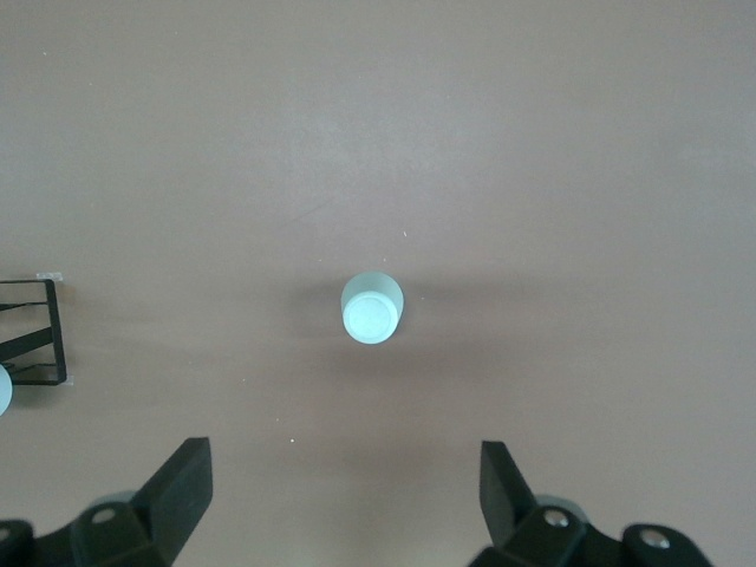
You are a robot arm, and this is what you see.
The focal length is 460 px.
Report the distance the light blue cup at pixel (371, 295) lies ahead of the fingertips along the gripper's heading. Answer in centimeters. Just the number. 30.6
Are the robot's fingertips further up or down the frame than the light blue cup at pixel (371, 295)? down
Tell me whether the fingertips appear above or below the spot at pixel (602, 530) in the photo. above
